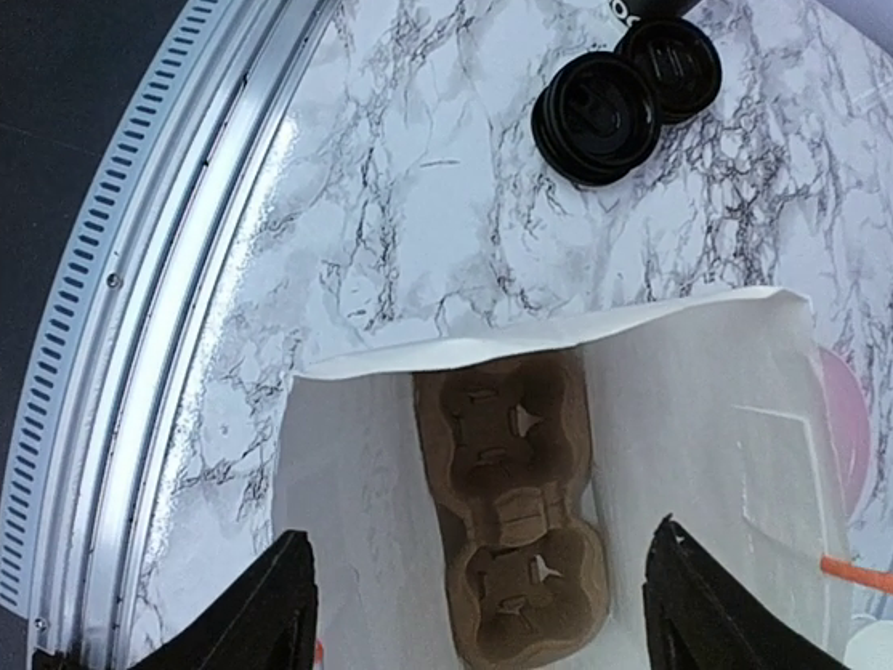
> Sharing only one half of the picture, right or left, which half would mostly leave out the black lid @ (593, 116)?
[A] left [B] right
[A]
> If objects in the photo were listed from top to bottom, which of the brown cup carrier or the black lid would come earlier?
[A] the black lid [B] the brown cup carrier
[A]
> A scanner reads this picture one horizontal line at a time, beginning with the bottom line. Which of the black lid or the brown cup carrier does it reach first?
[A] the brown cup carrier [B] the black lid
[A]
